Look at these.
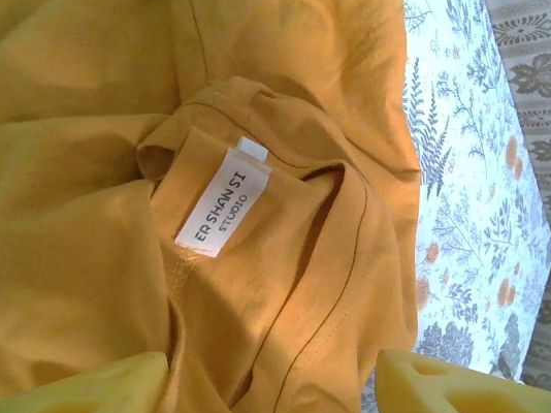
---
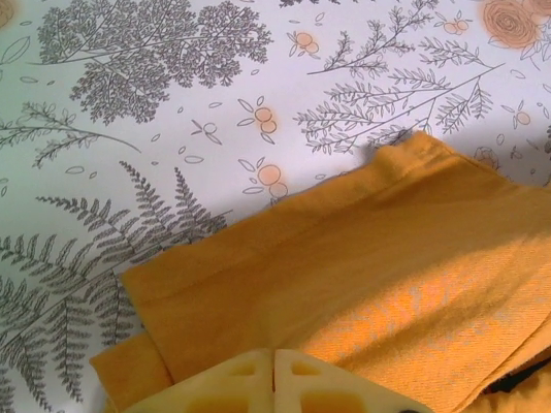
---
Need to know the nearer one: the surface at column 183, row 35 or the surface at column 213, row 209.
the surface at column 213, row 209
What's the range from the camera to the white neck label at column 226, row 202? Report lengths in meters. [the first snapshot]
0.136 meters
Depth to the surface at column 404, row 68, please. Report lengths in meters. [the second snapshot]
0.259 meters
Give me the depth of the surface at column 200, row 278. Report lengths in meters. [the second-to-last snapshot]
0.138 meters
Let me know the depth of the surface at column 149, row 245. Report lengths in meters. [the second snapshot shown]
0.195 meters
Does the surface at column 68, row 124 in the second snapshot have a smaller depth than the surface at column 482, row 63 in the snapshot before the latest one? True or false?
true
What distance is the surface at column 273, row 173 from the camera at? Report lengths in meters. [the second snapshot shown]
0.219 meters
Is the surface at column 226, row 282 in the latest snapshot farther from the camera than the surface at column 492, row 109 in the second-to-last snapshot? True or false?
false
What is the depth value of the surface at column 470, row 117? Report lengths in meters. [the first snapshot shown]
0.387 meters
